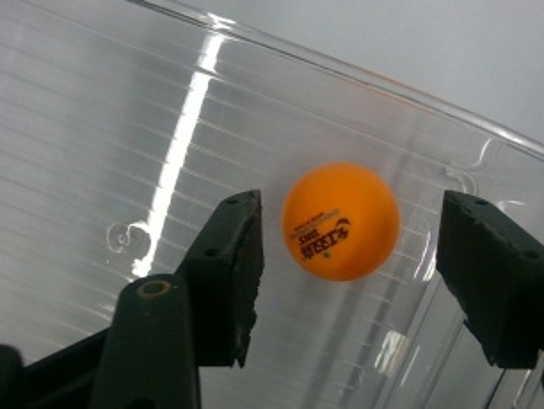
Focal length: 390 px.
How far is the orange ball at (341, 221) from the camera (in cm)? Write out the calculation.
Actual span ≈ 3.7 cm
Opposite edges: (341, 164), (341, 280)
Apparent span = 280 - 164 = 116 px
Distance from the camera = focal length * actual span / apparent span = 390 * 3.7 / 116 = 12.4 cm
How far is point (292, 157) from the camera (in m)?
0.159
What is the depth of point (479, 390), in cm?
17.2
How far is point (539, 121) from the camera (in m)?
0.155
